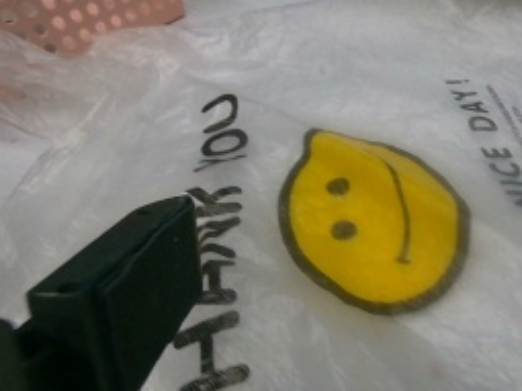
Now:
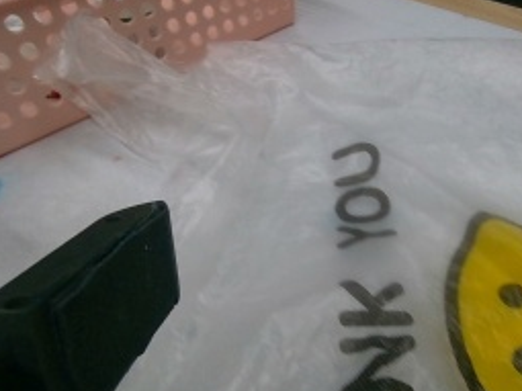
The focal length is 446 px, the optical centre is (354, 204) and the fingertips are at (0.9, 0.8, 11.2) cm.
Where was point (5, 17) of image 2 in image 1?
out of view
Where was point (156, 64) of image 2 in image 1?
[35, 50]
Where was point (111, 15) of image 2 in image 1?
out of view
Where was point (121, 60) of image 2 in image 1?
[0, 48]
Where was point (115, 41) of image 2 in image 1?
out of view
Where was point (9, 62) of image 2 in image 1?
out of view
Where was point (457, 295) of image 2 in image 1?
[290, 192]
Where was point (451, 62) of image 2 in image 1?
[305, 22]
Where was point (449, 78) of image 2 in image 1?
[305, 37]
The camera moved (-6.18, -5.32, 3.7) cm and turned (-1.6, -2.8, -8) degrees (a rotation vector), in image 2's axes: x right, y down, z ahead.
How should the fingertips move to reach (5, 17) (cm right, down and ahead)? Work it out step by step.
In image 1: out of view, so can't triangulate
Estimated depth ≈ 22.9 cm
Right of the camera ≈ -18.1 cm
Down from the camera ≈ -9.7 cm
Offset = (right, down, depth) - fingertips = (-18.1, -9.7, 22.9) - (0.9, 0.8, 11.2) = (-19.0, -10.5, 11.7) cm
If I closed now, would that point be between the fingertips? no
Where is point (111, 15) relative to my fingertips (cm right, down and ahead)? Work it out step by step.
In image 1: out of view, so can't triangulate
Estimated depth ≈ 26.8 cm
Right of the camera ≈ -14.7 cm
Down from the camera ≈ -11.5 cm
Offset = (right, down, depth) - fingertips = (-14.7, -11.5, 26.8) - (0.9, 0.8, 11.2) = (-15.6, -12.3, 15.6) cm
If I closed now, would that point be between the fingertips? no
